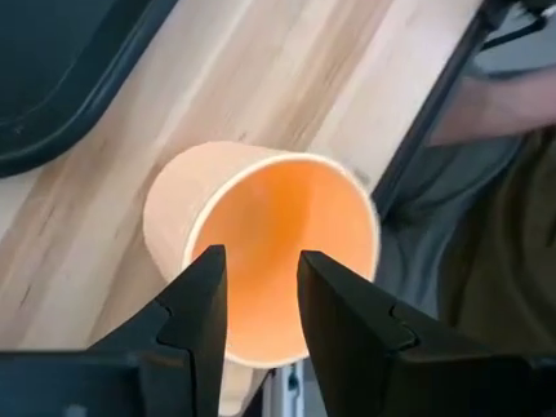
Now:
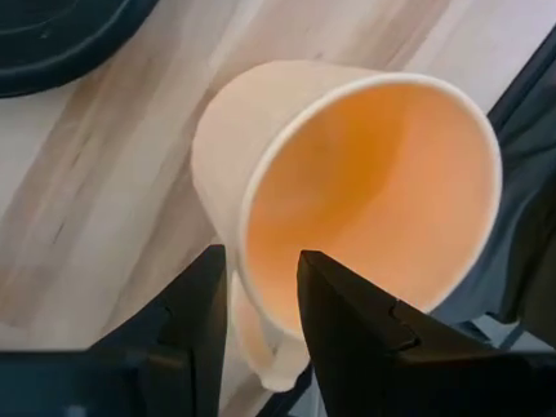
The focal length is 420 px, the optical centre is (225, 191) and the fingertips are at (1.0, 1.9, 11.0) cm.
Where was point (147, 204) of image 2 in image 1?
[106, 264]
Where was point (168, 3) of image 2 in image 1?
[119, 100]
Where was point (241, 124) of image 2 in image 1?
[182, 194]
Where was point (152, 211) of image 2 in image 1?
[111, 270]
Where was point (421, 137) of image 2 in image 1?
[323, 204]
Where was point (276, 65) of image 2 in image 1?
[209, 145]
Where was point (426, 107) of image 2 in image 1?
[321, 182]
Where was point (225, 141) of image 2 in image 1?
[170, 207]
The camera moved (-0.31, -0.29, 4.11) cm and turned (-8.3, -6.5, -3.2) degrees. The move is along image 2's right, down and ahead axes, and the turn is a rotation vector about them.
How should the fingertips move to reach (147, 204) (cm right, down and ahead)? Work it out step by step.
In image 1: (106, 264)
Lens distortion: small
With the camera's turn undone = (106, 264) rotated by (8.3, 6.5, 3.2) degrees = (155, 196)
Parallax in x = 155 - 147 = 8 px, too small to triangulate
Depth: about 22.1 cm
Right of the camera = (x - centre x) * depth / focal length = (147 - 225) * 22.1 / 420 = -4.1 cm
Down from the camera = (y - centre y) * depth / focal length = (204 - 191) * 22.1 / 420 = 0.7 cm
From the fingertips = (right, down, depth) - fingertips = (-4.1, 0.7, 22.1) - (1.0, 1.9, 11.0) = (-5.1, -1.2, 11.1) cm
Is that point where the fingertips would close? no
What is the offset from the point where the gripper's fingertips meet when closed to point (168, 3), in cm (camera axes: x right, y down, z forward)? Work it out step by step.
In image 1: (119, 100)
Lens distortion: small
With the camera's turn undone = (119, 100) rotated by (8.3, 6.5, 3.2) degrees = (172, 32)
Parallax in y = 32 - 3 = 29 px
Pixels from centre = 32 - 191 = -159 px
Depth = (focal length * move down - pixels from centre * move ahead) / parallax = (420 * (-0.29) - (-159) * 4.11) / 29 = (-121.8 - (-653.49)) / 29 = 531.69 / 29 = 18.3 cm
Right of the camera = (x - centre x) * depth / focal length = (168 - 225) * 18.3 / 420 = -2.5 cm
Down from the camera = (y - centre y) * depth / focal length = (3 - 191) * 18.3 / 420 = -8.2 cm
From the fingertips = (right, down, depth) - fingertips = (-2.5, -8.2, 18.3) - (1.0, 1.9, 11.0) = (-3.5, -10.1, 7.3) cm
Is that point where the fingertips would close? no
